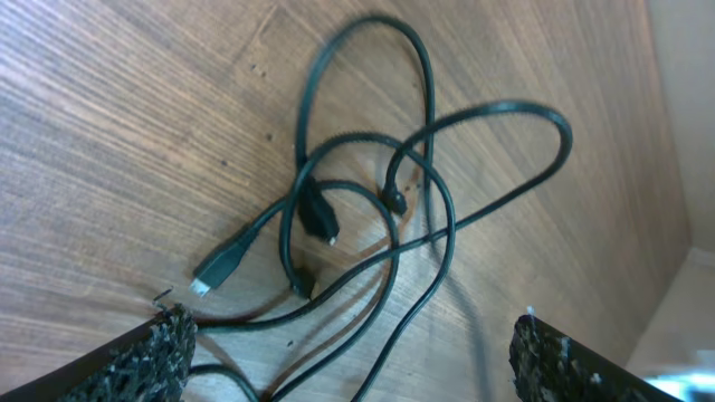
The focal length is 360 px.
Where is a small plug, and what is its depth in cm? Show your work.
Pixel: (316, 213)
Opposite edges: (300, 221), (329, 206)
Apparent span = √((329 - 300)² + (221 - 206)²) = 33 px
Physical span ≈ 2.0 cm
Depth = focal length × physical span / apparent span = 360 × 2.0 / 33 = 21.8 cm
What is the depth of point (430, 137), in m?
0.259
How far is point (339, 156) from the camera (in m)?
0.223
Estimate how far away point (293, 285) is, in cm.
23.0
